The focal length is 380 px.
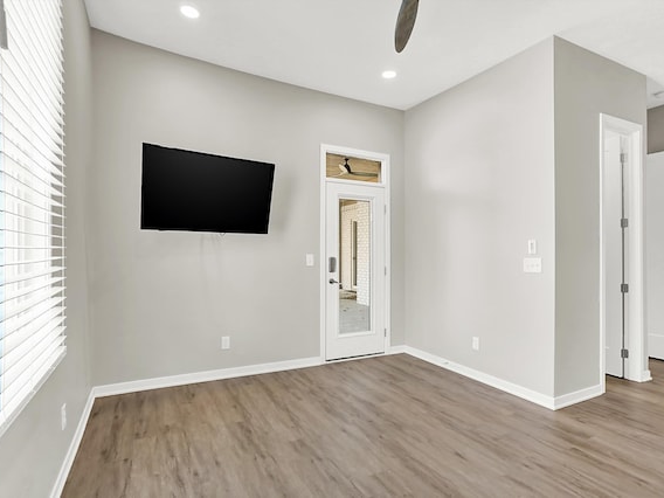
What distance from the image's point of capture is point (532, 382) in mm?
3319

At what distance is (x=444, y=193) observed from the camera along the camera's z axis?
432 centimetres

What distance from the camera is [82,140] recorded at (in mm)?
2785

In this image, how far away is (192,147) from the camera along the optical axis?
3.66 meters

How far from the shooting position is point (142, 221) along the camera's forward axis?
3.15 m

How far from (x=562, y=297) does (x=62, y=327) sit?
3.59 m

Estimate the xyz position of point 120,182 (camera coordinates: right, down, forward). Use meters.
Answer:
(-1.89, -0.59, 3.37)

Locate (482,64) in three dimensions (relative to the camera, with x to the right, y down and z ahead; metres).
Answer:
(1.46, -1.79, 3.69)

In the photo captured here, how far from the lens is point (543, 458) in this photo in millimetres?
2396

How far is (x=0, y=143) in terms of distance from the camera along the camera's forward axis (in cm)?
126

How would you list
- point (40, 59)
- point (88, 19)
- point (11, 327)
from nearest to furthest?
point (11, 327) → point (40, 59) → point (88, 19)

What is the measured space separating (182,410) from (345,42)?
339 centimetres

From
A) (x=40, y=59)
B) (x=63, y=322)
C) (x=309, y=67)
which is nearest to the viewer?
(x=40, y=59)

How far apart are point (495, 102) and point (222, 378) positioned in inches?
150

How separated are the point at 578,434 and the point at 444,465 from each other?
114cm

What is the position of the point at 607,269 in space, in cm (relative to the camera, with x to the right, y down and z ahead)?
(285, 21, 395)

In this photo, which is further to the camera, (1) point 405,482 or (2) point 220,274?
(2) point 220,274

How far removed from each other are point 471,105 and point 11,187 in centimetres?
389

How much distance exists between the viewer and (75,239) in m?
2.53

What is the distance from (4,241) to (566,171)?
3747mm

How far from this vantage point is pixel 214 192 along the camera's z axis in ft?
11.4

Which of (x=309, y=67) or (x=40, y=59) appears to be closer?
(x=40, y=59)

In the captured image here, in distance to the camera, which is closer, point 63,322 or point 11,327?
point 11,327
